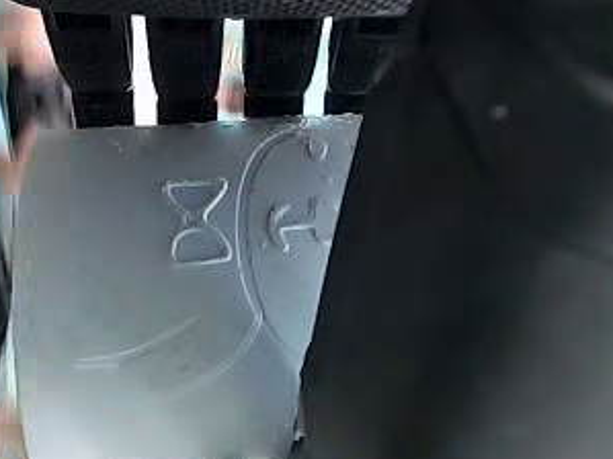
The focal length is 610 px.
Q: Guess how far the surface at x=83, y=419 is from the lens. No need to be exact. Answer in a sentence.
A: Measured from the camera, the surface at x=83, y=419 is 0.09 meters away.
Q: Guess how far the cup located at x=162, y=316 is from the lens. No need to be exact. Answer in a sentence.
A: Measured from the camera, the cup located at x=162, y=316 is 0.09 meters away.
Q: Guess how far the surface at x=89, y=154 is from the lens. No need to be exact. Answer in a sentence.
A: Measured from the camera, the surface at x=89, y=154 is 0.10 meters away.
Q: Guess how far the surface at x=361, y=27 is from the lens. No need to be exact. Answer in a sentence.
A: Measured from the camera, the surface at x=361, y=27 is 0.11 meters away.
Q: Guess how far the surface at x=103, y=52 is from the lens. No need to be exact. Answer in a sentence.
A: Measured from the camera, the surface at x=103, y=52 is 0.11 meters away.
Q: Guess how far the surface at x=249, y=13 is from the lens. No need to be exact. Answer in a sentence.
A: Measured from the camera, the surface at x=249, y=13 is 0.08 meters away.
